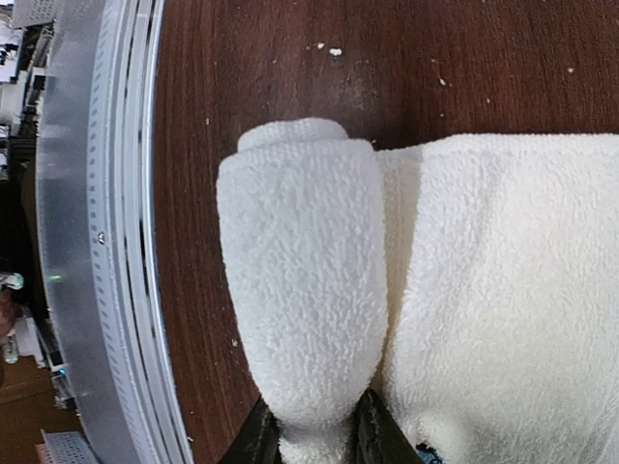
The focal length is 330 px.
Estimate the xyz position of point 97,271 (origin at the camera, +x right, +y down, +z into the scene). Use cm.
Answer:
(-19.3, 3.6, 24.6)

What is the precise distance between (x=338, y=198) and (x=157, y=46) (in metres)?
0.179

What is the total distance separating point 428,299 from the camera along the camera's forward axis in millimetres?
77

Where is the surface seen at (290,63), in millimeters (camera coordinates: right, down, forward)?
(-9, -61, 109)

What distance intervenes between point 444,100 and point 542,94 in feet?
0.090

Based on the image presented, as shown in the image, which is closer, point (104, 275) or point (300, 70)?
point (300, 70)

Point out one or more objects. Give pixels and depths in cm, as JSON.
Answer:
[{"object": "white towel", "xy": [301, 280], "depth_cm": 7.0}]

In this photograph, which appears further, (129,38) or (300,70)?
(129,38)

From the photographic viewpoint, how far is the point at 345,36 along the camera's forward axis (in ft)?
0.313

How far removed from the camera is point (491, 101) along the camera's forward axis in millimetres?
73

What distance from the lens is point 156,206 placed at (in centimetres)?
17.2

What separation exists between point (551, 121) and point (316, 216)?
65 mm

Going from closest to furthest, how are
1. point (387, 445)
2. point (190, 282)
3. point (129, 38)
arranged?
point (387, 445), point (190, 282), point (129, 38)

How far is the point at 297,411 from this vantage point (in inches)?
2.85

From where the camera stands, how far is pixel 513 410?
0.221 feet

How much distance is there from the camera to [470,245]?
73mm

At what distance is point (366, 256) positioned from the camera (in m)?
0.072

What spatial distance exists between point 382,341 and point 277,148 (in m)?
0.053
